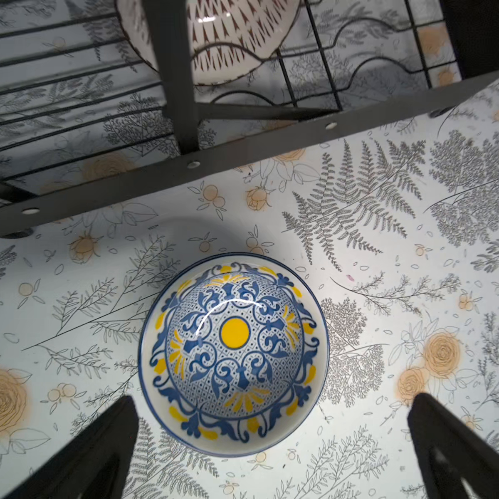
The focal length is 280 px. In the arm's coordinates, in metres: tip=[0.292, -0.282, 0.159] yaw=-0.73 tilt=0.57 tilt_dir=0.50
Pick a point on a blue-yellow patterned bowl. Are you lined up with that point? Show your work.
Blue-yellow patterned bowl: pixel (234, 333)
Going straight down, the gripper lands at: (236, 327)
Offset right in the picture ≈ -0.002 m
Offset up in the picture ≈ -0.004 m
Picture right, in the arm's axes = (cos(yaw), sin(yaw)) = (cos(-0.73), sin(-0.73)) = (0.745, -0.667)
Picture up, in the arm's axes = (-sin(yaw), cos(yaw)) = (0.667, 0.745)
Move = offset right × picture right + offset up × picture up = -0.002 × (0.745, -0.667) + (-0.004) × (0.667, 0.745) = (-0.004, -0.002) m
Target = tip + move = (0.292, -0.282) + (-0.004, -0.002) = (0.288, -0.284) m
Length of the move = √((-0.004)² + (-0.002)²) = 0.004 m
Lined up (within 0.02 m)? 0.004 < 0.02, so yes
